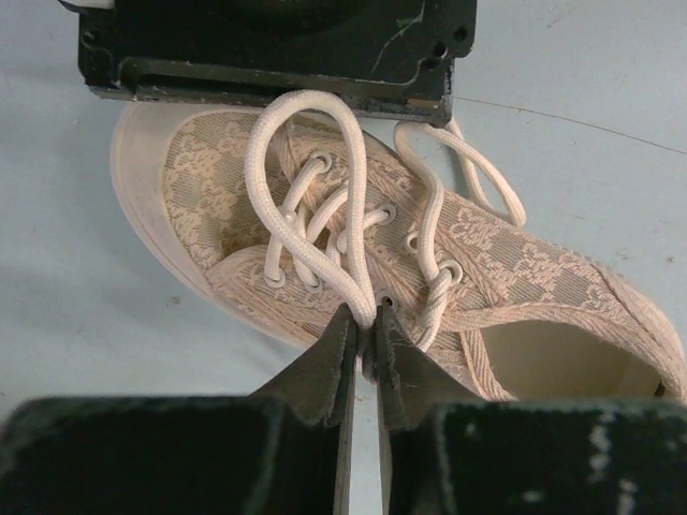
Operator: Depth to the surface at (x=304, y=303), please.
A. 16.6 centimeters
B. 9.2 centimeters
Robot: A
Operator: Depth to the surface at (x=344, y=203), please.
A. 9.6 centimeters
B. 16.2 centimeters
Robot: B
Operator: Depth to the surface at (x=602, y=100), please.
A. 29.6 centimeters
B. 43.8 centimeters
C. 20.1 centimeters
Robot: C
